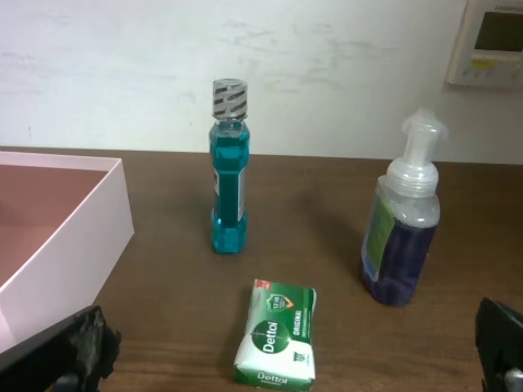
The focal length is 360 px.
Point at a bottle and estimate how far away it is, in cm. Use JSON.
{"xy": [405, 213], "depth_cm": 29.5}
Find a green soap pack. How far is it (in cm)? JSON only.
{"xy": [274, 360], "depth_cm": 24.3}
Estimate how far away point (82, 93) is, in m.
0.563
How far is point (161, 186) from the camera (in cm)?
51.0
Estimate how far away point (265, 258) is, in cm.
38.5
